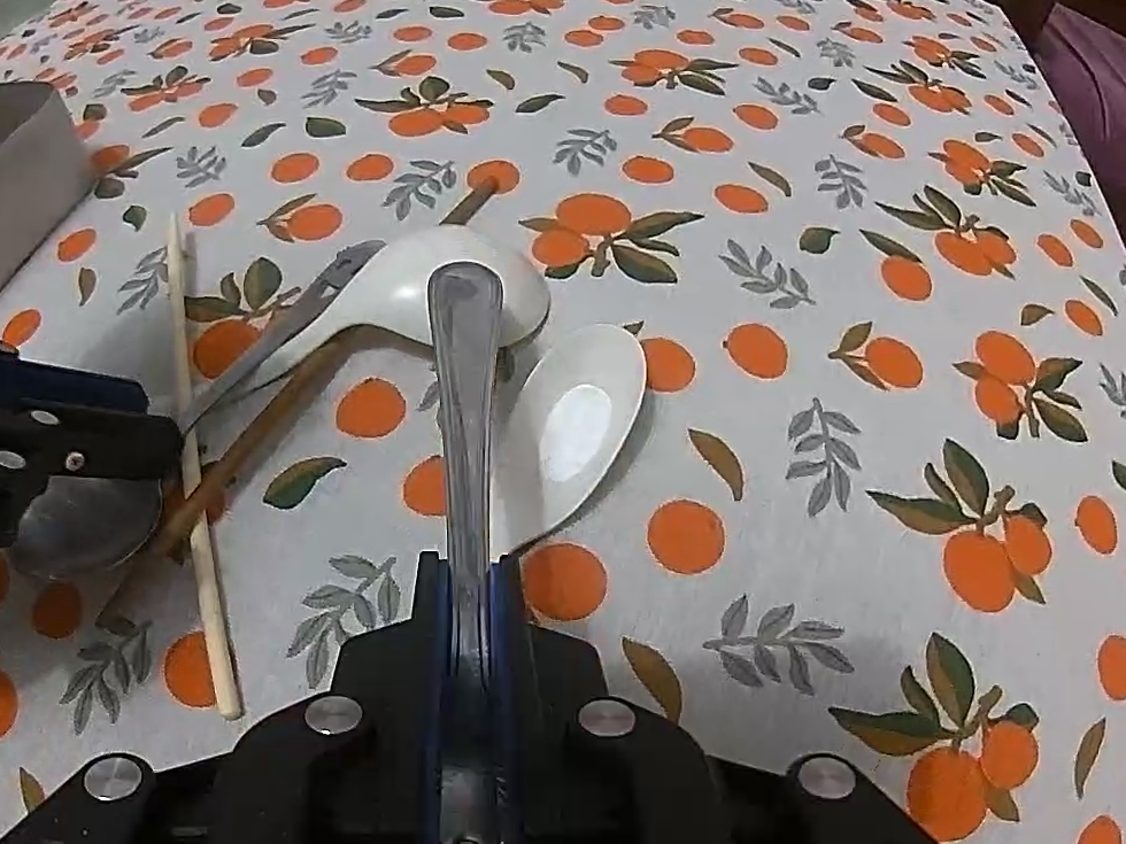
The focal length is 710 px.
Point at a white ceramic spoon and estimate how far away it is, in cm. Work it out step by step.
Pixel: (563, 434)
Endpoints: (508, 418), (609, 468)
Apparent size = sqrt((609 - 508)^2 + (468 - 418)^2) = 113 px
True size: about 3.1 cm
Distance = focal length * true size / apparent size = 710 * 3.1 / 113 = 19.5 cm
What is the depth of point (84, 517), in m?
0.181
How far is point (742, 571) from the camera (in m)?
0.172
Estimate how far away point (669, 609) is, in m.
0.168
